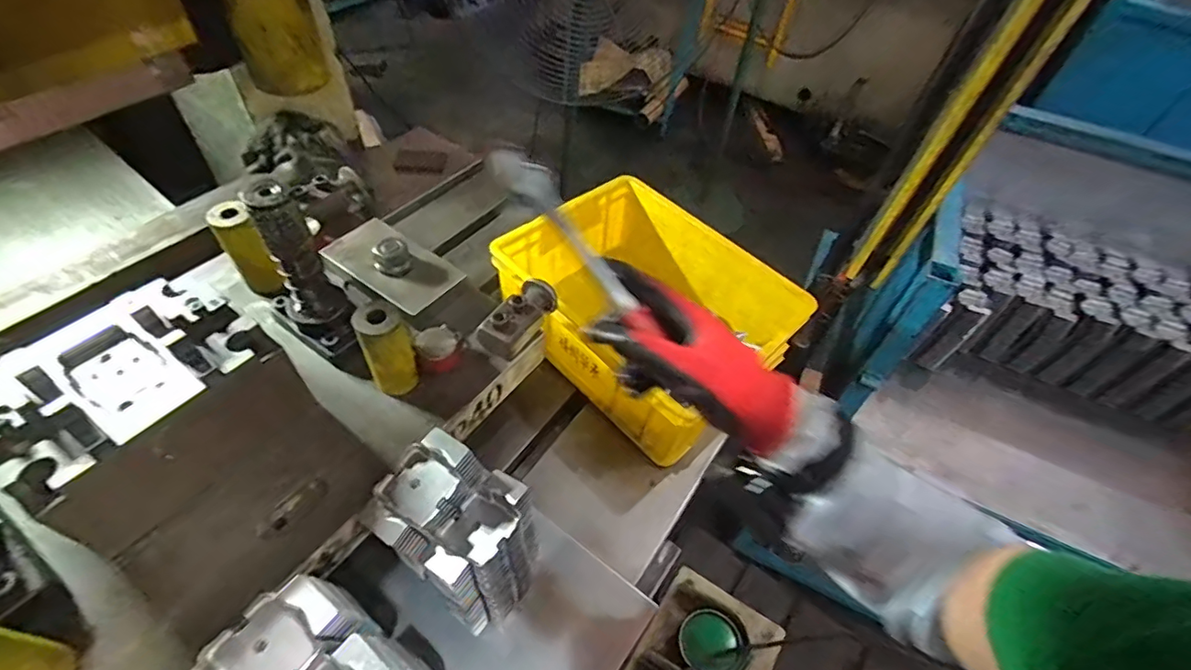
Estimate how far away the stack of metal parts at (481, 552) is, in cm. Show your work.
Opposite edges: (528, 488), (444, 595)
Real size ≈ 12.2 cm
Size in the image = √((528 − 444)² + (595 − 488)²) = 136 px
Focal length ≈ 530 px
Depth = focal length × real size ÷ size in the image = 530 × 12.2 ÷ 136 = 47.5 cm
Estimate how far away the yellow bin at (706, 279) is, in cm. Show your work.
Opposite edges: (491, 242), (694, 445)
Real size ≈ 37.6 cm
Size in the image = √((694 − 491)² + (445 − 242)²) = 287 px
Depth = focal length × real size ÷ size in the image = 530 × 37.6 ÷ 287 = 69.4 cm
